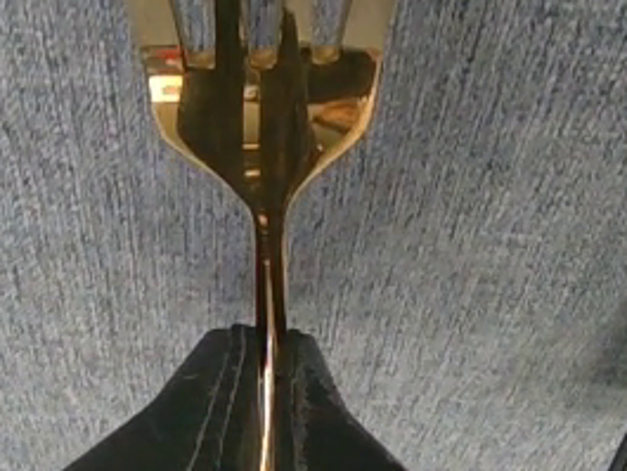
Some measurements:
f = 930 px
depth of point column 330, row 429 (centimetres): 9.8
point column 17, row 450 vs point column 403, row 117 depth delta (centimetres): 8.4
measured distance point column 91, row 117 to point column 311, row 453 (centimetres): 5.4
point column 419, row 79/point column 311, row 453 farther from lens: point column 419, row 79
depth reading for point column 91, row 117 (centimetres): 11.9
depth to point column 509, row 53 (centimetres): 11.1
